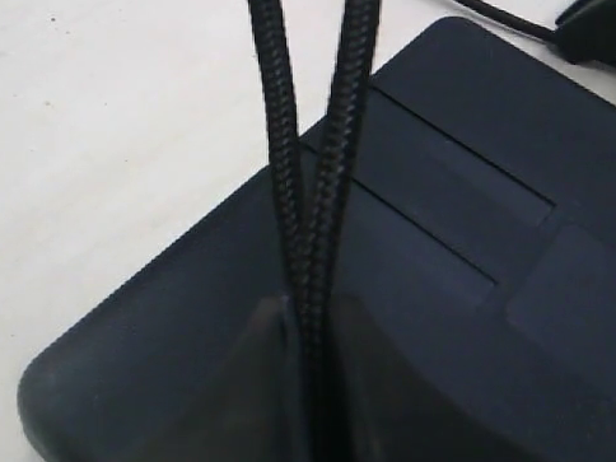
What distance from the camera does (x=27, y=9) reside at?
1.079 ft

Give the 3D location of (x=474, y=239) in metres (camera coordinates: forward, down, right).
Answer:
(0.191, 0.003, 0.051)

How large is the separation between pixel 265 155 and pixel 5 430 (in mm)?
149

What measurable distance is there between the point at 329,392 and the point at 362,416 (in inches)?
0.68

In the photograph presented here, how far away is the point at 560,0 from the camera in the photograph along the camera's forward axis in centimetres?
37.3

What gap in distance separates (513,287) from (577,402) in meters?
0.035

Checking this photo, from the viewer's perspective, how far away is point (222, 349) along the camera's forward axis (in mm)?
165

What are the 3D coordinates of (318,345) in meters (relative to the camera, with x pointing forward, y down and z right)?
(0.099, 0.018, 0.002)

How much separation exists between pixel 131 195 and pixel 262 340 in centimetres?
19.0

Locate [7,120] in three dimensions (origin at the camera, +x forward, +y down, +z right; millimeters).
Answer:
(287, -51, -138)

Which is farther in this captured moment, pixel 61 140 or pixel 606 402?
pixel 61 140

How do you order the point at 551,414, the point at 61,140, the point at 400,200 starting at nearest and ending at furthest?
the point at 551,414
the point at 400,200
the point at 61,140

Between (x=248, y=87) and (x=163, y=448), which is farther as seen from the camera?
(x=248, y=87)

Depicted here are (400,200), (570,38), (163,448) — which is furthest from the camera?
(570,38)

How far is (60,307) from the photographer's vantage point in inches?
9.47

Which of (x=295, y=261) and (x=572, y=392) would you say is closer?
(x=295, y=261)

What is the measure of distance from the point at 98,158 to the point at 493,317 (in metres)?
0.186

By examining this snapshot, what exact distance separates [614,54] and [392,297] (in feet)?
0.733

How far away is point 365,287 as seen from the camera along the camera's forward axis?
0.587ft

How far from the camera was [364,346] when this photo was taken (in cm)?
9.4

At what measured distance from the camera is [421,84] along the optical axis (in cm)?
22.5

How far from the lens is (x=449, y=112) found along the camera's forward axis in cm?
21.9

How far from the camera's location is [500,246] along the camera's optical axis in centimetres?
19.1
